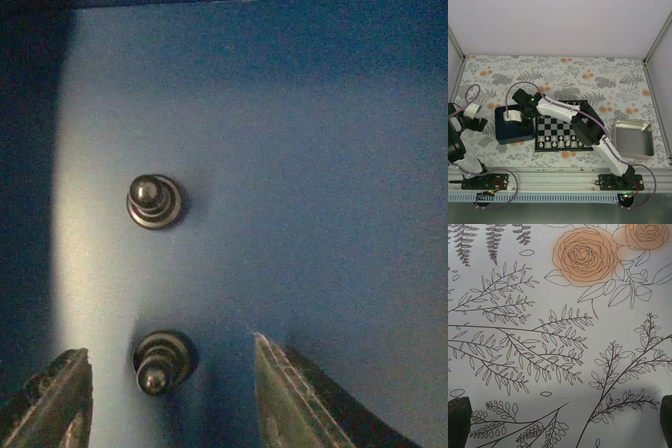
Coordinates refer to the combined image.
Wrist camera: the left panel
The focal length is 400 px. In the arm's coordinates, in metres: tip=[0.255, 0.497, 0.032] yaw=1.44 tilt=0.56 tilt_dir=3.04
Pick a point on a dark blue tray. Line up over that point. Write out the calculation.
Dark blue tray: at (355, 187)
Going straight down, the gripper lands at: (182, 364)
Offset right in the picture ≈ 0.048 m
Offset up in the picture ≈ 0.047 m
Picture right, in the arm's axes = (cos(yaw), sin(yaw)) = (cos(1.44), sin(1.44)) = (0.130, 0.991)
Picture up, in the arm's axes = (-sin(yaw), cos(yaw)) = (-0.991, 0.130)
Move = offset right · picture right + offset up · picture up = 0.048 · (0.130, 0.991) + 0.047 · (-0.991, 0.130) = (-0.040, 0.054) m
Goal = tip + move = (0.255, 0.497) + (-0.040, 0.054) = (0.215, 0.551) m
Distance to move = √((-0.040)² + 0.054²) = 0.067 m
Already lined up (within 0.02 m)? 0.067 ≥ 0.02, so no
